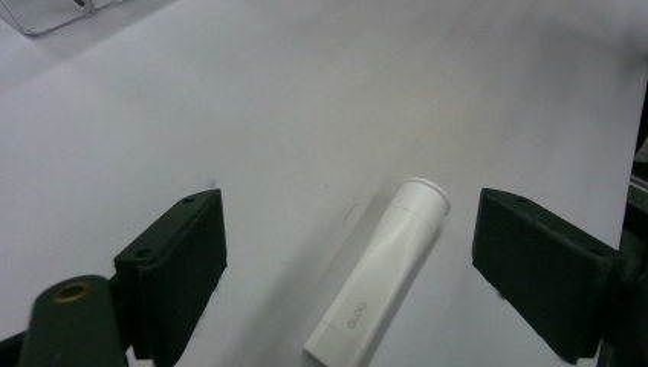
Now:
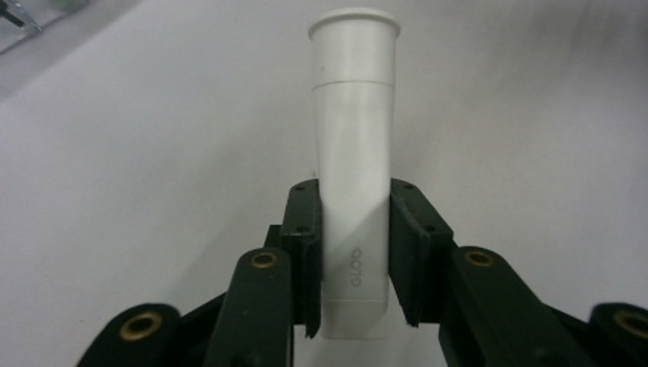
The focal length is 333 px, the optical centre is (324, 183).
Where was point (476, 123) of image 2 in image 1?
[455, 112]
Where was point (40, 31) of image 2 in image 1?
[94, 12]
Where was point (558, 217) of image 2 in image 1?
[517, 185]
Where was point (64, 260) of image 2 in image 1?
[114, 185]
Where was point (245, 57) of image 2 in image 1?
[268, 47]
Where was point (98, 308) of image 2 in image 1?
[142, 222]
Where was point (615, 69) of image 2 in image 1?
[565, 83]
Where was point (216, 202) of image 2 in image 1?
[242, 152]
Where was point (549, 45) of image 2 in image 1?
[515, 61]
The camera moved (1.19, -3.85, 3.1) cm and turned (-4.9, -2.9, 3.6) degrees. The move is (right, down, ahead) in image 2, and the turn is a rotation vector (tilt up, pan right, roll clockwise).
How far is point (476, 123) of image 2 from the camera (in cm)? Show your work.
In image 1: (455, 112)
Lens distortion: small
Without the rotation = (455, 112) rotated by (4.9, 2.9, -3.6) degrees = (472, 71)
Parallax in y = 71 - 123 = -52 px
Pixels from centre = 71 - 183 = -112 px
Depth = (focal length * move down - pixels from centre * move ahead) / parallax = (333 * (-3.85) - (-112) * 3.1) / (-52) = (-1282.05 - (-347.2)) / (-52) = -934.85 / (-52) = 18.0 cm
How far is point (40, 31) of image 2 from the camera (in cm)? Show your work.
In image 1: (94, 12)
Lens distortion: small
Without the rotation = (94, 12) rotated by (4.9, 2.9, -3.6) degrees = (97, -4)
Parallax in x = 97 - 40 = 57 px
Pixels from centre = 97 - 324 = -227 px
Depth = (focal length * move right - pixels from centre * move ahead) / parallax = (333 * 1.19 - (-227) * 3.1) / 57 = (396.27 - (-703.7)) / 57 = 1099.97 / 57 = 19.3 cm
